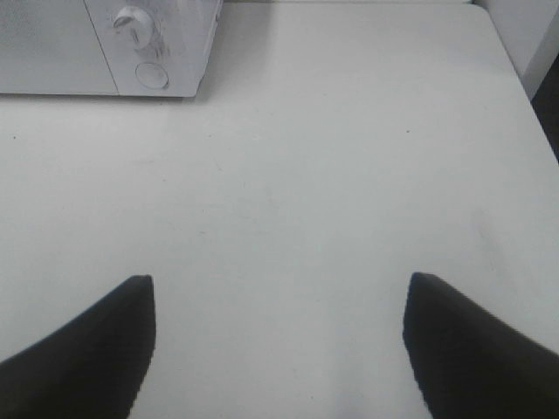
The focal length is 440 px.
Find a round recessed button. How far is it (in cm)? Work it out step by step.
Pixel: (152, 76)
Opposite edges: (136, 75), (167, 75)
Size in the image = 167 − 136 = 31 px
Real size ≈ 3.5 cm
Distance = focal length × real size ÷ size in the image = 440 × 3.5 ÷ 31 = 49.7 cm
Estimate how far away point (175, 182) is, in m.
0.460
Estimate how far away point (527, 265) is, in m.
0.393
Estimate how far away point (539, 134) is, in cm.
49.4
